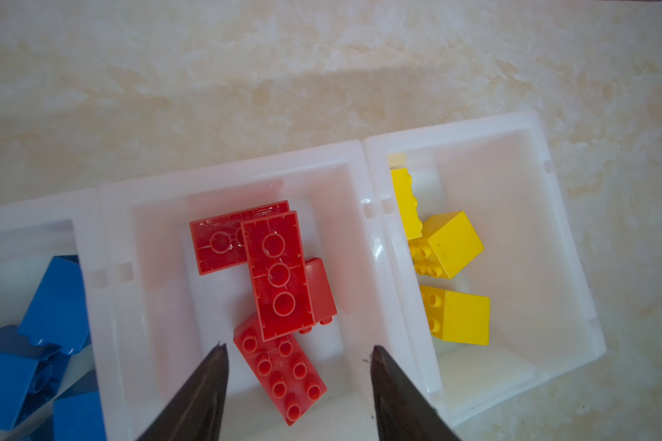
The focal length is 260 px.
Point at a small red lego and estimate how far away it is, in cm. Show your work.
Location: (277, 360)
Edge pixels: (249, 318), (309, 408)
Size in pixels = √((309 − 249)² + (408 − 318)²) = 108 px
Real size ≈ 6.7 cm
Distance from the camera = focal length × real size / size in pixels = 260 × 6.7 / 108 = 16.1 cm
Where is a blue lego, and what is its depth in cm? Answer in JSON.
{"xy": [2, 376], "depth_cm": 13.0}
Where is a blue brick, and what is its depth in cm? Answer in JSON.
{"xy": [77, 406], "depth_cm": 13.5}
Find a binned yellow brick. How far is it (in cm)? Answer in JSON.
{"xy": [457, 312], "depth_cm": 18.3}
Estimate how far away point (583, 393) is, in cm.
23.8
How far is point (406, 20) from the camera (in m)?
0.246
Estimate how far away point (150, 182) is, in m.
0.111
